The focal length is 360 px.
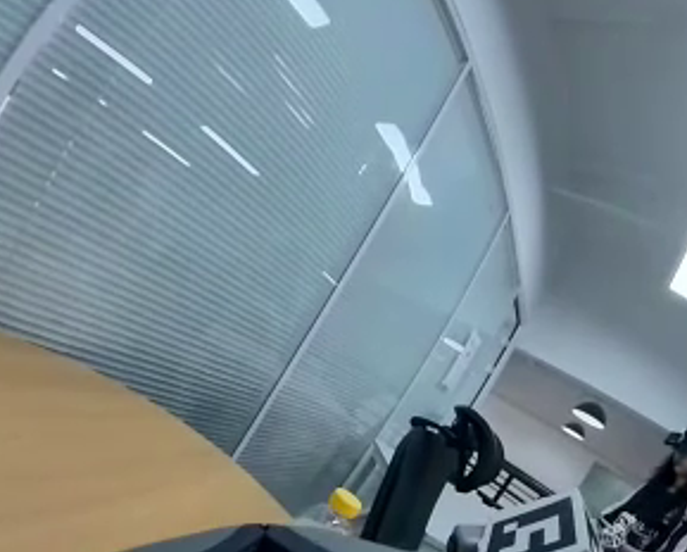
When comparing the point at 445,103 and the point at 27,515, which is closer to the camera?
the point at 27,515

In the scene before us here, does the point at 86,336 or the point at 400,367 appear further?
the point at 400,367

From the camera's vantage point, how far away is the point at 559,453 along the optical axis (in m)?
4.095

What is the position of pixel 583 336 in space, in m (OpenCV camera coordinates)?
(2.594, 0.542, 3.629)

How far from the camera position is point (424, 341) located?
2.021 meters

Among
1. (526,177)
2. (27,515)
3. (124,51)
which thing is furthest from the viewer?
(526,177)

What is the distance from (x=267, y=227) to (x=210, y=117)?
0.328 meters

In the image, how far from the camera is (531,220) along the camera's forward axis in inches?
105.21

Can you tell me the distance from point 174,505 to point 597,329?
4.374 metres

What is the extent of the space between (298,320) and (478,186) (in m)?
1.250

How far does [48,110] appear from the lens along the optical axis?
530mm

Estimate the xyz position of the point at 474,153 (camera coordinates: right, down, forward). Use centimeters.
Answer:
(62.8, -59.0, 174.2)

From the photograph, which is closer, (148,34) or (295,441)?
(148,34)

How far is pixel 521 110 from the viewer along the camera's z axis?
2.034m

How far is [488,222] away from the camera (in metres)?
2.137

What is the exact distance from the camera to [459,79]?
1.459 m

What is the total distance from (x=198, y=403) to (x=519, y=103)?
2219 millimetres

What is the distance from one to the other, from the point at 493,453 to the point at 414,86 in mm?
1201

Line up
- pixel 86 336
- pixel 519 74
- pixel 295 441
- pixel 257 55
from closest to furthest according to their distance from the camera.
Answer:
1. pixel 86 336
2. pixel 257 55
3. pixel 295 441
4. pixel 519 74

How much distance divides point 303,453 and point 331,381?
38.8 cm

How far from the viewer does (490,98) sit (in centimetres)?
165.5

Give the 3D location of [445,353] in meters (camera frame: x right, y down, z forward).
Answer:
(0.686, 0.492, 2.360)

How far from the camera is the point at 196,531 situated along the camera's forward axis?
0.369 m
